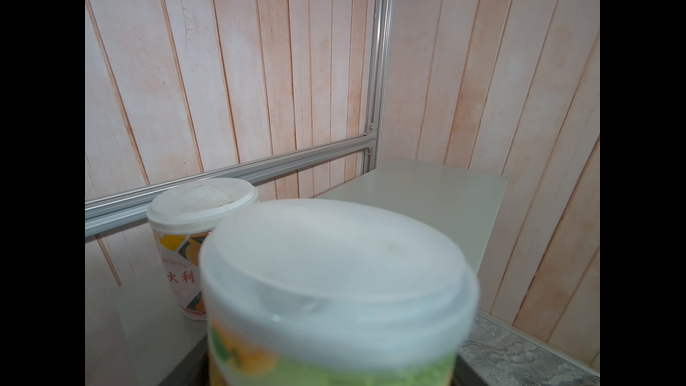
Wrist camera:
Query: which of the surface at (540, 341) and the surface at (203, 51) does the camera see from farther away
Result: The surface at (540, 341).
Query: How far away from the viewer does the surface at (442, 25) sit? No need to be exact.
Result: Approximately 535 millimetres.
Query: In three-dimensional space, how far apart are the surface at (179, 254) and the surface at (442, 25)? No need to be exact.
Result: Approximately 657 millimetres.
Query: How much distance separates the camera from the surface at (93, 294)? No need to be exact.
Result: Approximately 246 millimetres.
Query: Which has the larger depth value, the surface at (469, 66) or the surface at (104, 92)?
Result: The surface at (469, 66).
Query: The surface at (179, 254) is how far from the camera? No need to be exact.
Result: Approximately 114 millimetres.
